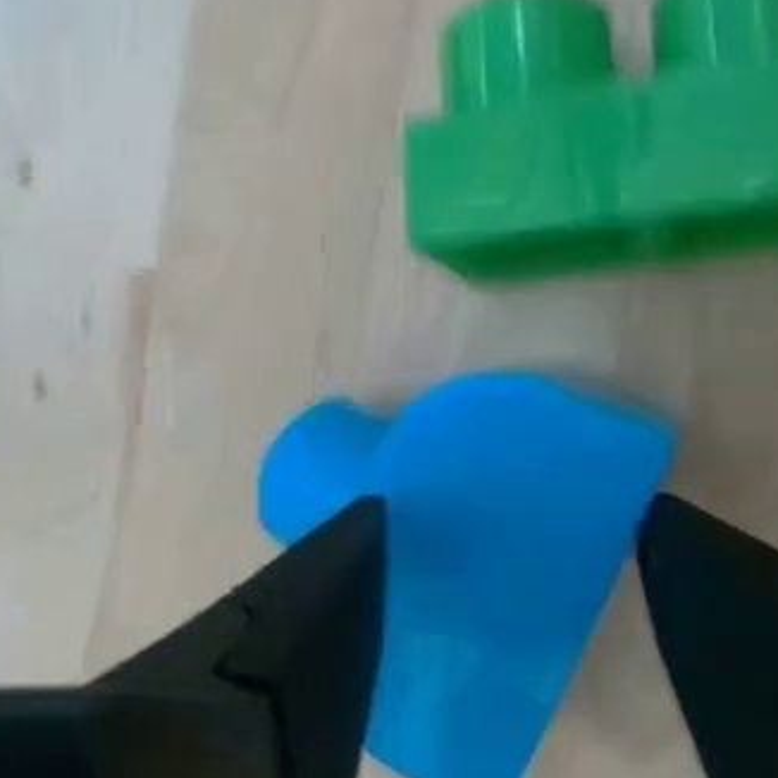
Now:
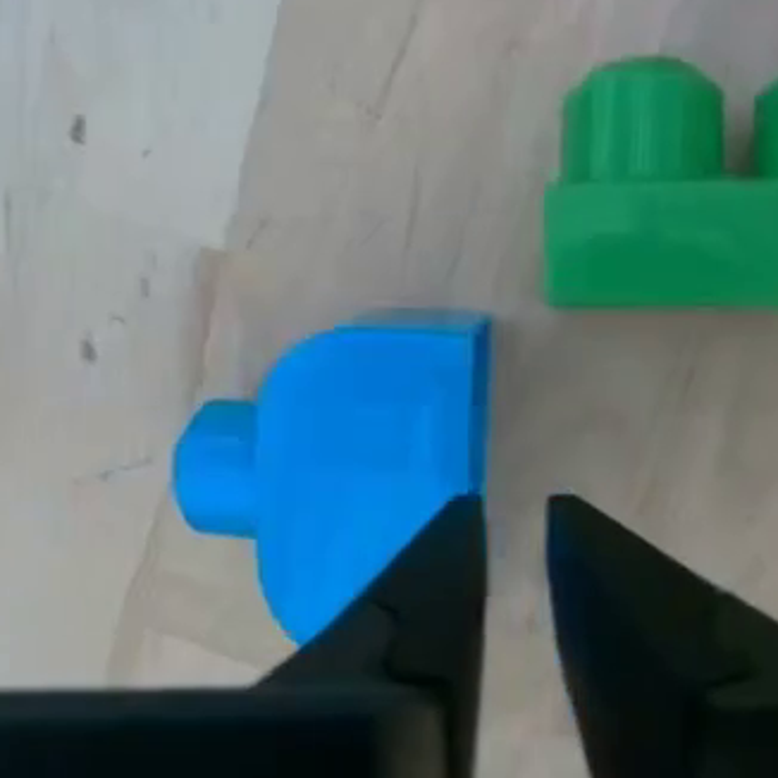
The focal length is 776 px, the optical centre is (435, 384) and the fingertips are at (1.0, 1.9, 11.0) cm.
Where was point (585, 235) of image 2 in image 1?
[464, 164]
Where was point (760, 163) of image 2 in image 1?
[660, 68]
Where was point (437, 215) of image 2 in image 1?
[348, 218]
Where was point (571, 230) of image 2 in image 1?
[447, 162]
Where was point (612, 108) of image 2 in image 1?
[484, 31]
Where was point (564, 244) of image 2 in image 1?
[439, 179]
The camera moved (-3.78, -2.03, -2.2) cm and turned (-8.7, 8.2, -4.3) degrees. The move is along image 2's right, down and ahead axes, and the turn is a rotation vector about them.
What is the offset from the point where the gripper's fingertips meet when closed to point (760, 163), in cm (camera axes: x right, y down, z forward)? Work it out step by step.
In image 1: (660, 68)
Lens distortion: small
With the camera's turn undone = (660, 68) rotated by (8.7, -8.2, 4.3) degrees = (584, -51)
Parallax in y = -51 − 163 = -214 px
Pixels from centre = -51 − 384 = -435 px
Depth = (focal length × move down − pixels from centre × move ahead) / parallax = (776 × (-2.03) − (-435) × (-2.2)) / (-214) = (-1575.28 − 957) / (-214) = -2532.28 / (-214) = 11.8 cm
Right of the camera = (x − centre x) × depth / focal length = (760 − 435) × 11.8 / 776 = 4.9 cm
Down from the camera = (y − centre y) × depth / focal length = (163 − 384) × 11.8 / 776 = -3.4 cm
Offset = (right, down, depth) − fingertips = (4.9, -3.4, 11.8) − (1.0, 1.9, 11.0) = (3.9, -5.3, 0.8) cm
Between the fingers? no
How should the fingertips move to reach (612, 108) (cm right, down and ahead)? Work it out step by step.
In image 1: (484, 31)
Lens distortion: small
With the camera's turn undone = (484, 31) rotated by (8.7, -8.2, 4.3) degrees = (405, -122)
Parallax in y = -122 − 108 = -230 px
Pixels from centre = -122 − 384 = -506 px
Depth = (focal length × move down − pixels from centre × move ahead) / parallax = (776 × (-2.03) − (-506) × (-2.2)) / (-230) = (-1575.28 − 1113.2) / (-230) = -2688.48 / (-230) = 11.7 cm
Right of the camera = (x − centre x) × depth / focal length = (612 − 435) × 11.7 / 776 = 2.7 cm
Down from the camera = (y − centre y) × depth / focal length = (108 − 384) × 11.7 / 776 = -4.2 cm
Offset = (right, down, depth) − fingertips = (2.7, -4.2, 11.7) − (1.0, 1.9, 11.0) = (1.7, -6.1, 0.7) cm
Between the fingers? no
